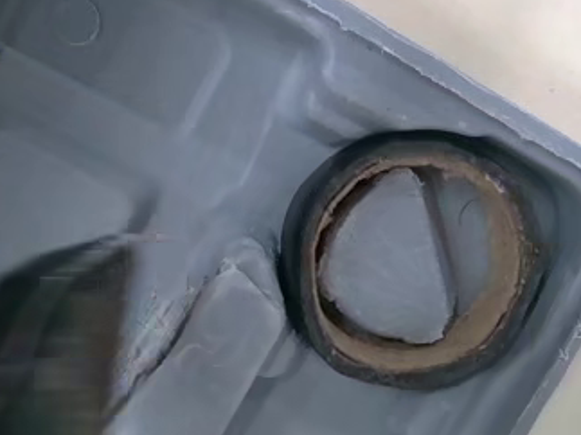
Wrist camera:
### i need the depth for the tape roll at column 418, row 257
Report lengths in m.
0.116

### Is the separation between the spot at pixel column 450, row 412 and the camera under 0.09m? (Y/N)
N

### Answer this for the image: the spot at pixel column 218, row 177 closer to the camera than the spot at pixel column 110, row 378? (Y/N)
N

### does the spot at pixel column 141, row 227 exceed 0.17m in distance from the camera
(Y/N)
N

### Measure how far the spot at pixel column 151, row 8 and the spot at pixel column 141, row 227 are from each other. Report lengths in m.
0.036

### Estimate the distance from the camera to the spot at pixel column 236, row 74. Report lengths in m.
0.117

